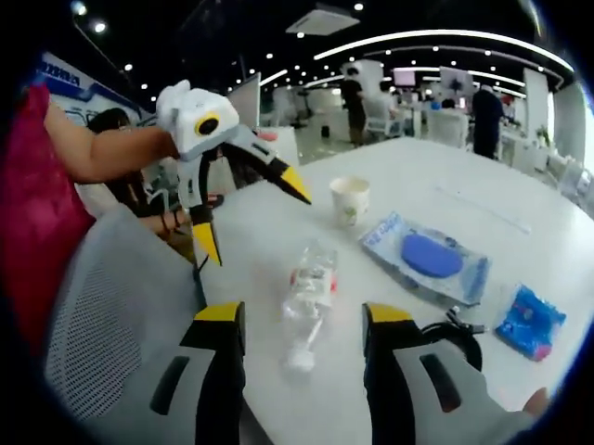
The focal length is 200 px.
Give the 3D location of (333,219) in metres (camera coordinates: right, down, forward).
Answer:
(0.065, 0.001, 0.394)

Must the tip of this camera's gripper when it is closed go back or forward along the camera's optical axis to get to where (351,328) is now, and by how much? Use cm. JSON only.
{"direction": "forward", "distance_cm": 7.0}

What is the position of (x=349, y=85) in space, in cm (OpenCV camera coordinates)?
(88.4, -245.6, 295.6)

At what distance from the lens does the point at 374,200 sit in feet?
1.408

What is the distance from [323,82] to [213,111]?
5.511m

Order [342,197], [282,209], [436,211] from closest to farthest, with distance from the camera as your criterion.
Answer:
[342,197]
[436,211]
[282,209]

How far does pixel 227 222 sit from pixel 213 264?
0.142 metres

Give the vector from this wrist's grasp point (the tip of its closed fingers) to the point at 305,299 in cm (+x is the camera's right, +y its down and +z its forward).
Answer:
(-0.7, 2.6, 5.9)

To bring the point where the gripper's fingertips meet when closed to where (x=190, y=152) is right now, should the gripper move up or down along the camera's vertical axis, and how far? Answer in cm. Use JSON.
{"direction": "up", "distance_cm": 12.8}

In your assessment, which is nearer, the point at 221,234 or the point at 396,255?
the point at 396,255

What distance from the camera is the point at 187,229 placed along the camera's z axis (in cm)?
48.1

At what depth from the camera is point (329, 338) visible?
19.1 centimetres

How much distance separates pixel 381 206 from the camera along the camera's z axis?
40.4 centimetres

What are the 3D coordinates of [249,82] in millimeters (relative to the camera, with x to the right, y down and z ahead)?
(-204, -533, 619)

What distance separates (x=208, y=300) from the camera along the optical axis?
0.850ft

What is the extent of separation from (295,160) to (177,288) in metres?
2.054

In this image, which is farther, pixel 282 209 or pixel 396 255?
pixel 282 209

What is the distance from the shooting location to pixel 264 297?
25.7cm

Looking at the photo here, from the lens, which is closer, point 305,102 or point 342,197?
point 342,197

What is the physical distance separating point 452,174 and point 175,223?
0.876 meters

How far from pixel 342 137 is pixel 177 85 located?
15.482ft

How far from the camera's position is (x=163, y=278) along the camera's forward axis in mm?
232

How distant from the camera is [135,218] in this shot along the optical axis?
238mm

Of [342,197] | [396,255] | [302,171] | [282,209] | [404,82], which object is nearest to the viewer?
[396,255]

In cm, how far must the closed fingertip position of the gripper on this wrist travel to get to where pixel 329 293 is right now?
7.4

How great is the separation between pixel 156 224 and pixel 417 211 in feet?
2.206

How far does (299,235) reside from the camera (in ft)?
1.200
